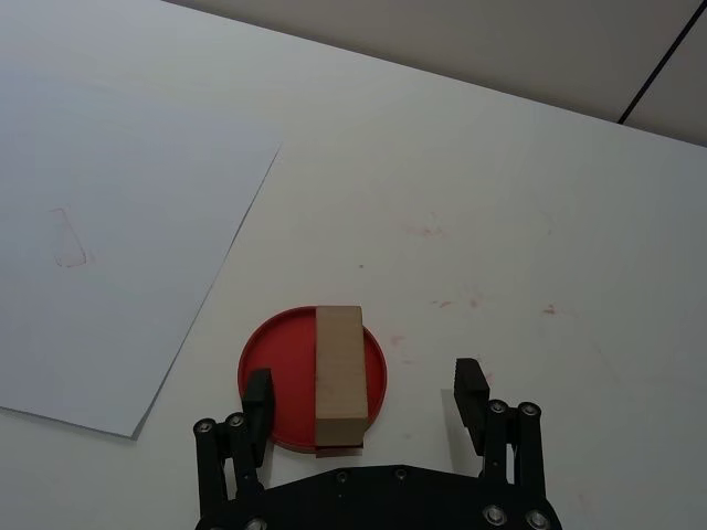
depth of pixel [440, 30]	0.347 meters
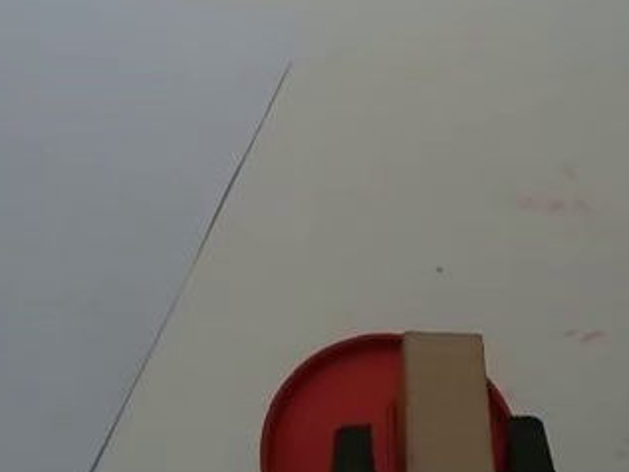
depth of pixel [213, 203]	0.249 meters
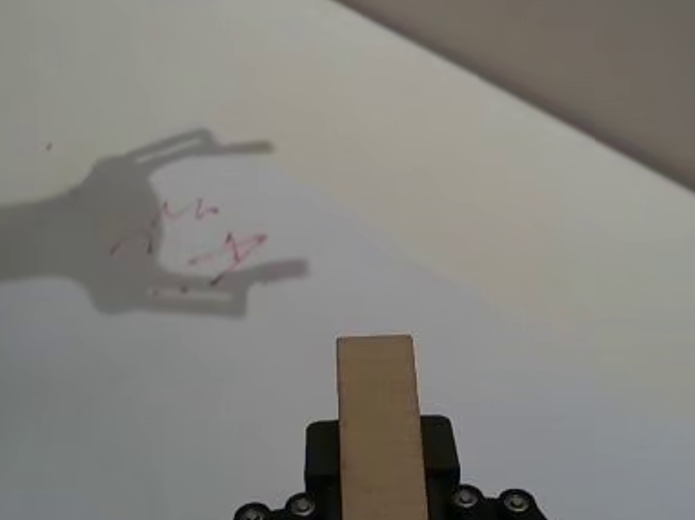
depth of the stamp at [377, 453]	0.154 meters
